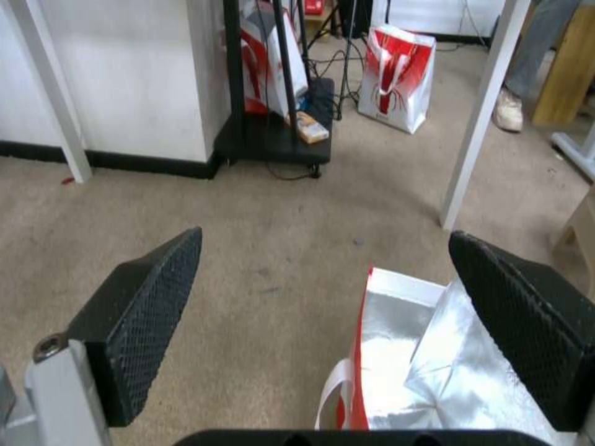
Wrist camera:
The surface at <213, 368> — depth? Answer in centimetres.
About 61.4 cm
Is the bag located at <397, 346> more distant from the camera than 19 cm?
Yes
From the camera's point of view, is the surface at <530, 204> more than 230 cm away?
No
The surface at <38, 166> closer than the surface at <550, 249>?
No
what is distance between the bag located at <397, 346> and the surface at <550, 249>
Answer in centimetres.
About 77.6 cm
